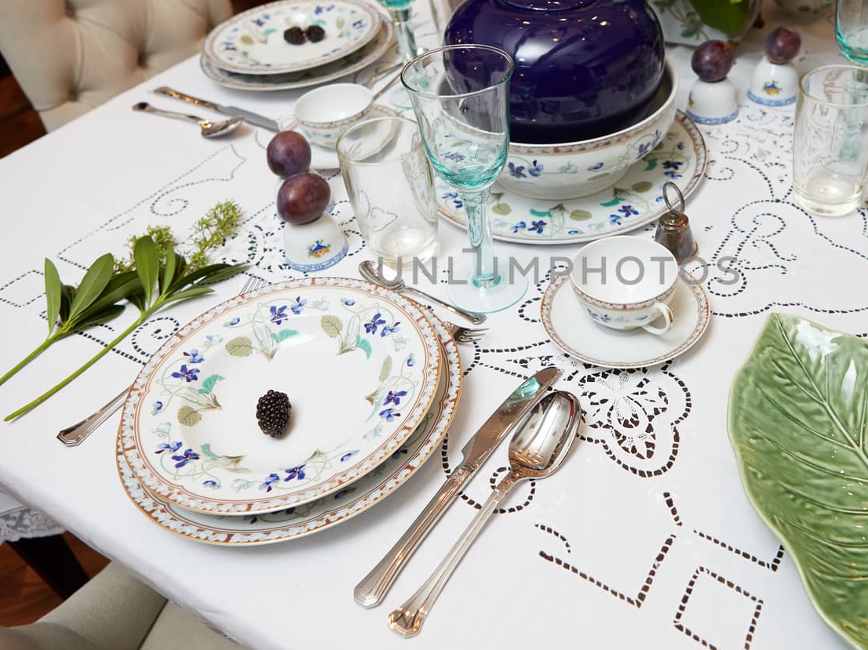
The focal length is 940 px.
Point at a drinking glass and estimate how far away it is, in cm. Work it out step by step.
Location: (468, 150)
Edge pixels: (453, 47), (490, 310)
Size in pixels = sqrt((490 - 453)**2 + (310 - 47)**2) = 266 px
Real size ~ 18.4 cm
Depth = focal length * real size / size in pixels = 940 * 18.4 / 266 = 65.0 cm
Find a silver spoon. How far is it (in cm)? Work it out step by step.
Location: (522, 465)
Edge pixels: (399, 633), (574, 397)
Size in pixels = sqrt((574 - 399)**2 + (633 - 397)**2) = 294 px
Real size ~ 17.9 cm
Depth = focal length * real size / size in pixels = 940 * 17.9 / 294 = 57.2 cm
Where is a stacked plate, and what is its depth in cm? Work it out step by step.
Location: (333, 423)
Edge pixels: (122, 478), (453, 343)
Size in pixels = sqrt((453 - 122)**2 + (478 - 343)**2) = 357 px
Real size ~ 22.4 cm
Depth = focal length * real size / size in pixels = 940 * 22.4 / 357 = 59.0 cm
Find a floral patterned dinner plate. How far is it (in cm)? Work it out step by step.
Location: (325, 505)
Edge pixels: (174, 532), (450, 425)
Size in pixels = sqrt((450 - 174)**2 + (532 - 425)**2) = 296 px
Real size ~ 17.0 cm
Depth = focal length * real size / size in pixels = 940 * 17.0 / 296 = 54.0 cm
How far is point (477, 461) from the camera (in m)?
0.566
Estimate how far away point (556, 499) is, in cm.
55.5
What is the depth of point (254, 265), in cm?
73.0
